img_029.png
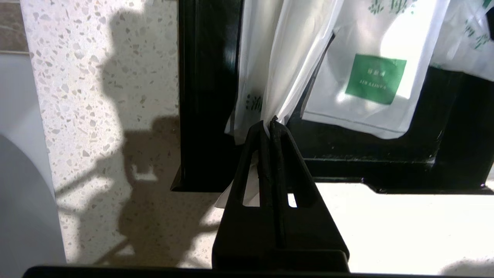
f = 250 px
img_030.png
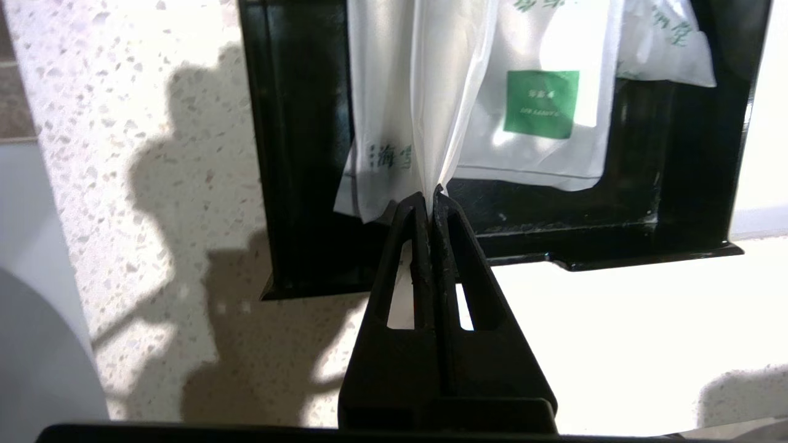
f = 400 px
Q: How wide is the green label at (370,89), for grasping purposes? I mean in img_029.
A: Approximately 1.2 inches.
